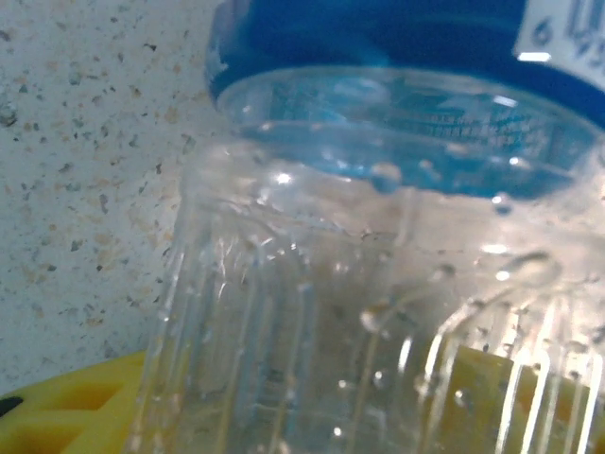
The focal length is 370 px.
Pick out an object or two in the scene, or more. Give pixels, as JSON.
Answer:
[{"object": "blue-label bottle", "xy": [378, 284]}]

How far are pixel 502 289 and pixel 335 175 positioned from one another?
53 millimetres

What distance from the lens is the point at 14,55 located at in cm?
9.6

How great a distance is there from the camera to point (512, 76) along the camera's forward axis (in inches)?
3.67

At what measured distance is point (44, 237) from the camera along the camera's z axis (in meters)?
0.097

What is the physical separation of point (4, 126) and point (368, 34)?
0.099m

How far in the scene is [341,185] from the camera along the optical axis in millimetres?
95

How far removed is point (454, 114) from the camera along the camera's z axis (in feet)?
0.310

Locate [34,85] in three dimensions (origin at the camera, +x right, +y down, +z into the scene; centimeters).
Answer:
(-7.1, -3.7, 9.6)

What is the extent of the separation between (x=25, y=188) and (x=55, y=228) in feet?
0.044

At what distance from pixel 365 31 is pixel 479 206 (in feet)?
0.176

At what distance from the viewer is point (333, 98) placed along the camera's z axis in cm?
9.6

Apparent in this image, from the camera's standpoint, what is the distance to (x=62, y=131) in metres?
0.096

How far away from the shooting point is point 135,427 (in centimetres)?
5.8

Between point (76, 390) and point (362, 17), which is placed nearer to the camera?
point (76, 390)

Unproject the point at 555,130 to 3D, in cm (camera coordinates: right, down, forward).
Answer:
(6.5, -2.5, 9.4)
